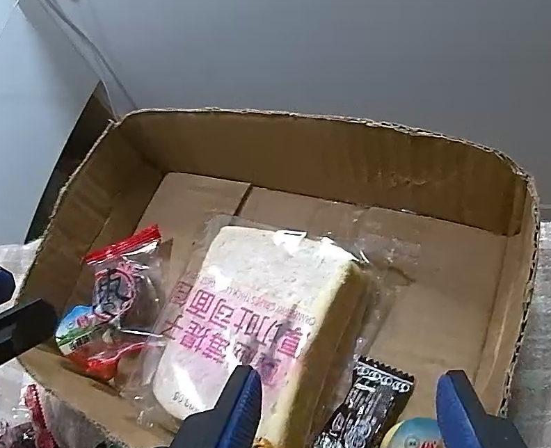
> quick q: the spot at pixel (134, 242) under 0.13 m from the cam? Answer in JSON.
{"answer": false}
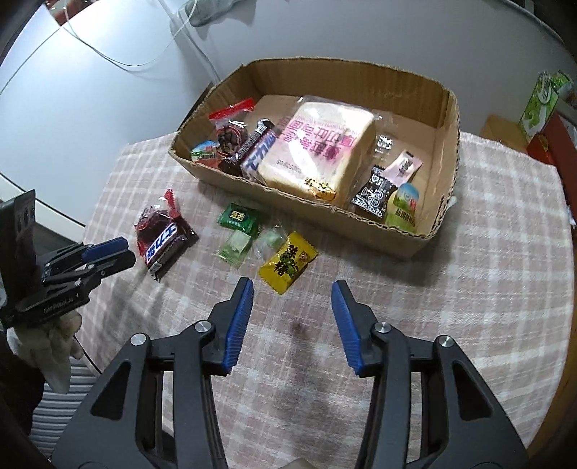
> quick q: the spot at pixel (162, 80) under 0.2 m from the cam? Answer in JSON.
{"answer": false}
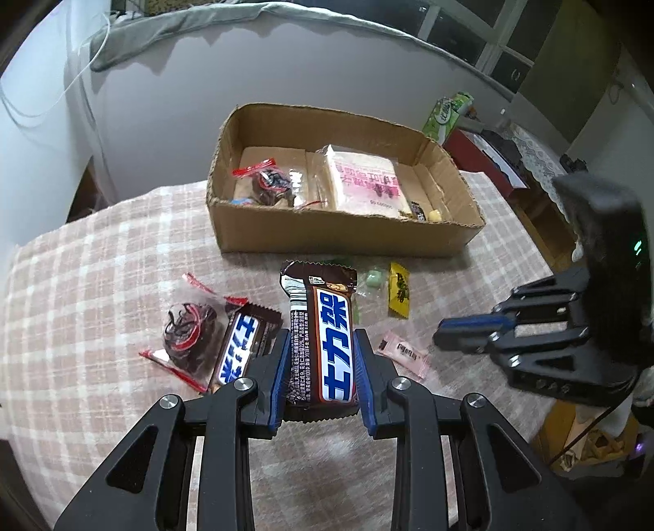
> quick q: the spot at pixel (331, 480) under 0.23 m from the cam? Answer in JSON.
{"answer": true}
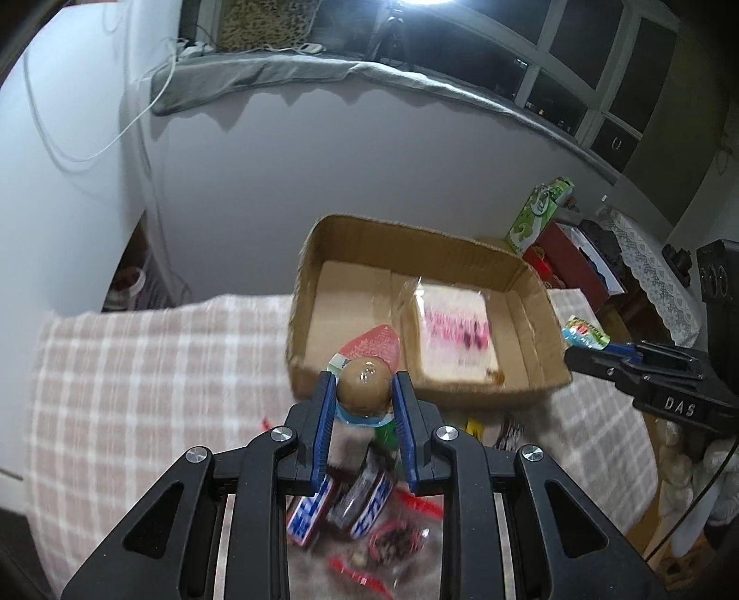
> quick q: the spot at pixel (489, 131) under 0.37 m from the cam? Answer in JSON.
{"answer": false}
